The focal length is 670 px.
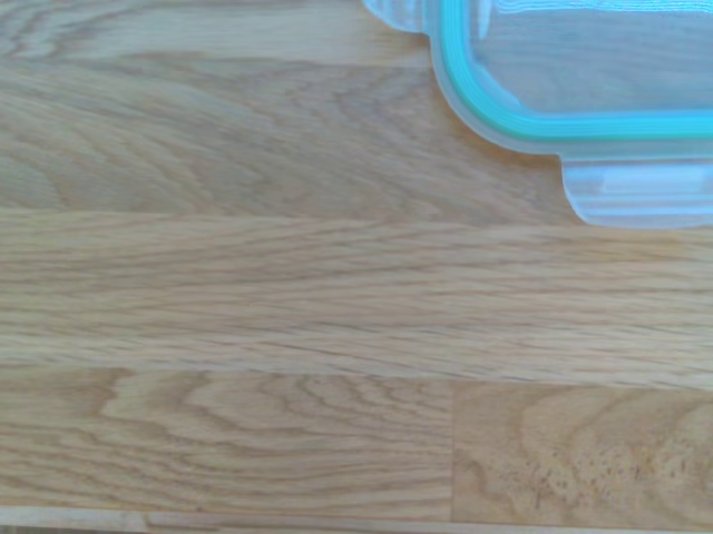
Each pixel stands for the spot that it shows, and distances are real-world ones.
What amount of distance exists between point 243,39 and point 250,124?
0.03 m

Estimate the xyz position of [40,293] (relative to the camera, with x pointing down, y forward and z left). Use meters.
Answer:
(0.007, 0.215, 0.104)

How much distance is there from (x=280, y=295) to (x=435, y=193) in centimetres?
6.0

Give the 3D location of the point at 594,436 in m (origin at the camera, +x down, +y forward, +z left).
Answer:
(0.052, 0.209, -0.071)

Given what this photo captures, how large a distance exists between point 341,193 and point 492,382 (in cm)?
7.7

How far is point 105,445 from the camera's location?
213mm

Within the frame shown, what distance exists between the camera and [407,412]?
0.21 m

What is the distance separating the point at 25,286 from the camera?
216mm

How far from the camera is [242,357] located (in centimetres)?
21.3

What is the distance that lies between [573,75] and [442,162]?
50 millimetres

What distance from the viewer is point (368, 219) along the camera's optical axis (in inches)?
8.45

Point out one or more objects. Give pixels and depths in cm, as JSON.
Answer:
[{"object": "lid", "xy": [580, 78], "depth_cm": 21.6}]

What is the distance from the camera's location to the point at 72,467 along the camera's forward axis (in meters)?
0.21

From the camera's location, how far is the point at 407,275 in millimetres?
213

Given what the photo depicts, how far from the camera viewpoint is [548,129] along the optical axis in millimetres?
210
